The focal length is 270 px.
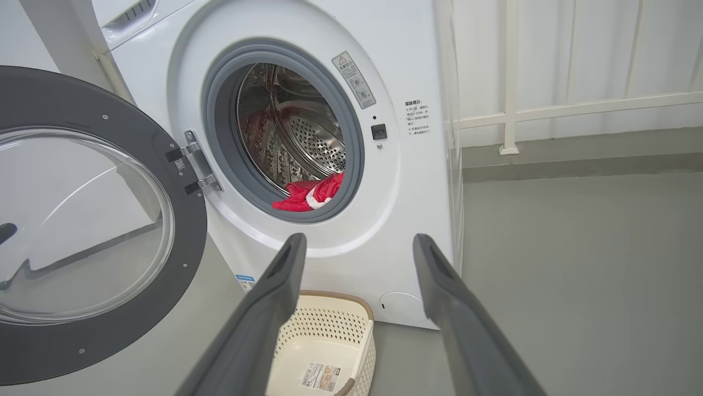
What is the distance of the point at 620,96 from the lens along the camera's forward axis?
2.892 ft

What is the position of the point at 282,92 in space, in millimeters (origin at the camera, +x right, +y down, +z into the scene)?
(-200, -311, 792)

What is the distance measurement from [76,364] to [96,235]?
0.189m

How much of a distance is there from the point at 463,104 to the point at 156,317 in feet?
3.758

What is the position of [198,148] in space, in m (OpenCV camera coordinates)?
(-0.315, -0.102, 0.555)

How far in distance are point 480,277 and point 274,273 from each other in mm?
717

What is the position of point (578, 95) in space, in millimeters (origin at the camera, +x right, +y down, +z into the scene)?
(815, -365, 928)

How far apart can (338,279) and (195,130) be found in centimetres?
42.9

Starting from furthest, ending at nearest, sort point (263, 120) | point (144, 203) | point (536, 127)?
point (536, 127) > point (263, 120) > point (144, 203)

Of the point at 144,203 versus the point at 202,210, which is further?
the point at 202,210

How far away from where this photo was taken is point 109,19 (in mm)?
443

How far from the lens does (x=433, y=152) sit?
37.3 centimetres

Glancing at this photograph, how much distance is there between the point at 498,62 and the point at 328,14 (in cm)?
87.4

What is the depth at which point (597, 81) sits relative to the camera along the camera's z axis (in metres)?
0.888

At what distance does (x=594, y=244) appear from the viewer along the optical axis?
672 mm

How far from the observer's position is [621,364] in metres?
0.433

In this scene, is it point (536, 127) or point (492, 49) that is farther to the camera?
point (536, 127)

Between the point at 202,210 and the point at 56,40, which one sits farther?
the point at 56,40

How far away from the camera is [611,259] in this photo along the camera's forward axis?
0.621 m

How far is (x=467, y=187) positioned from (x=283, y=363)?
0.874 metres

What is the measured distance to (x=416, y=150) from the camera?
38.0 cm

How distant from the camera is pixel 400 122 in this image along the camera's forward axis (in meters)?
0.369

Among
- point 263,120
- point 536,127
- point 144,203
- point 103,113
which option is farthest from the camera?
point 536,127
